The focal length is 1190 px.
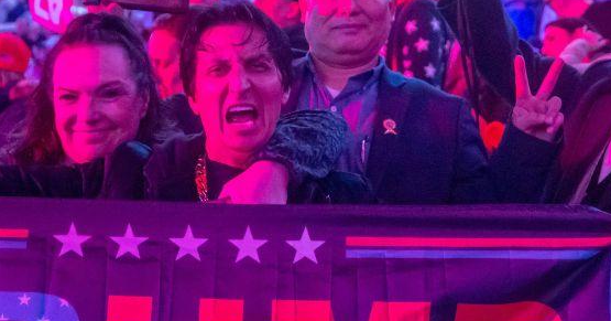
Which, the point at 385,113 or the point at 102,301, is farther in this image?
the point at 385,113

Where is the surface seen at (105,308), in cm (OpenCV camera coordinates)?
(-43, 32, 252)

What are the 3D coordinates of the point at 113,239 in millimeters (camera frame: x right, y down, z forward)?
(-412, 171, 2535)

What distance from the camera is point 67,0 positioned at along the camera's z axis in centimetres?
748

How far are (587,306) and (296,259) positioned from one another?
633mm

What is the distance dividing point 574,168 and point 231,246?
114 cm

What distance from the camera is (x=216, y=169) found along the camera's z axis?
2.68 meters

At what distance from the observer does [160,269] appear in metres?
2.53

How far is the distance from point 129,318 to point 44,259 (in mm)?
222

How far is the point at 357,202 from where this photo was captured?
8.89ft

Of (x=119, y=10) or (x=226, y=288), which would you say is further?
(x=119, y=10)

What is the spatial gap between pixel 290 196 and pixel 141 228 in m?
0.34

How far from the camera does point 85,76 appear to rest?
9.46 feet

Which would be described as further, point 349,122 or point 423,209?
point 349,122

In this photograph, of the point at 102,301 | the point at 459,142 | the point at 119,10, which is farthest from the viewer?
the point at 119,10

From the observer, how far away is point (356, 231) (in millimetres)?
2572

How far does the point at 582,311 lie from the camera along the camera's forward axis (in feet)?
8.58

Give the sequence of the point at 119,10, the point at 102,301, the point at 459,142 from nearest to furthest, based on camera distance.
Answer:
1. the point at 102,301
2. the point at 459,142
3. the point at 119,10

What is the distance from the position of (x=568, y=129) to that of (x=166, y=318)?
1.40 meters

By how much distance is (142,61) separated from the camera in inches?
118

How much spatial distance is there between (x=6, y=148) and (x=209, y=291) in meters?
0.86

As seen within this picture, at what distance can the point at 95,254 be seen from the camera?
2.53 meters

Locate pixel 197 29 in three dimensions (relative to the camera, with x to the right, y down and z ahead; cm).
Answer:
(-25, -30, 273)
